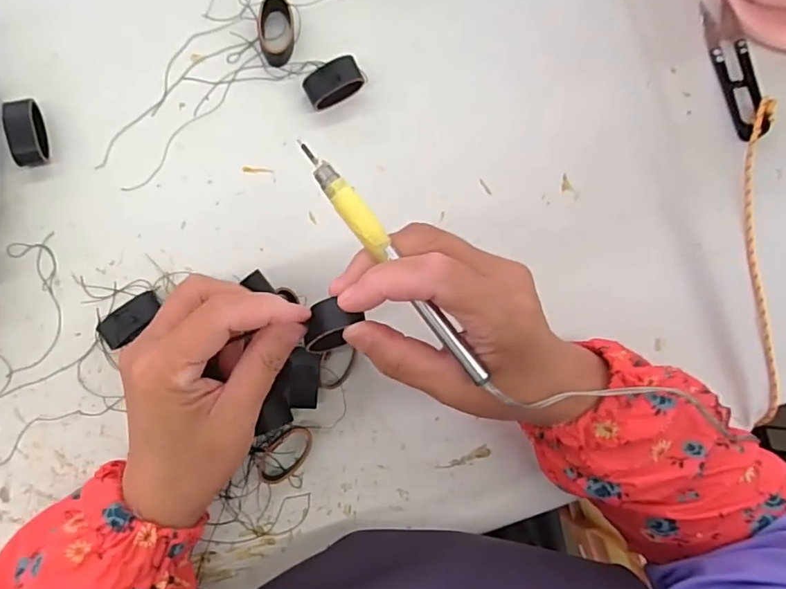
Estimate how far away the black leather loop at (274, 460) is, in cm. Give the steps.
Endpoints: (257, 469), (312, 436)
Physical span ≈ 4.1 cm
Span in pixels = √((312 - 257)² + (469 - 436)²) = 64 px
Focal length ≈ 530 px
Depth = focal length · physical span / span in pixels = 530 · 4.1 / 64 = 34.0 cm
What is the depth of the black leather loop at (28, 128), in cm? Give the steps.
Endpoints: (18, 100), (33, 167)
Physical span ≈ 4.4 cm
Span in pixels = √((33 - 18)² + (167 - 100)²) = 69 px
Depth = focal length · physical span / span in pixels = 530 · 4.4 / 69 = 33.8 cm
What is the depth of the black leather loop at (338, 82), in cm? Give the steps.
Endpoints: (307, 96), (360, 68)
Physical span ≈ 3.9 cm
Span in pixels = √((360 - 307)² + (96 - 68)²) = 60 px
Depth = focal length · physical span / span in pixels = 530 · 3.9 / 60 = 34.5 cm
